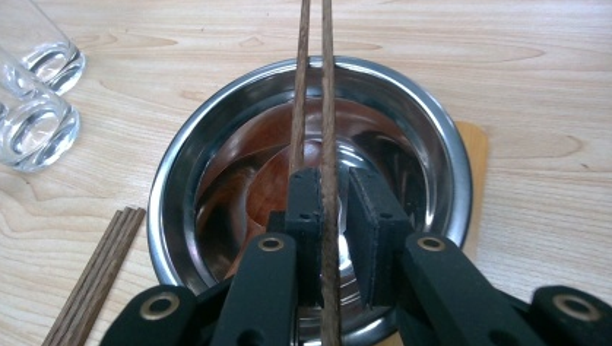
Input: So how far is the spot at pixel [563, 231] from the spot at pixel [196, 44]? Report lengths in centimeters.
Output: 28.1cm.
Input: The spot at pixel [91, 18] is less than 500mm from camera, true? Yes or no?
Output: Yes.
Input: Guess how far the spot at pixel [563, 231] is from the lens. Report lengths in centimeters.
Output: 14.6cm.
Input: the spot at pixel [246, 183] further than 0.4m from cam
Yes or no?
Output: No.
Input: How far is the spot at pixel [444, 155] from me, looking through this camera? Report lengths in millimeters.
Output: 125mm.
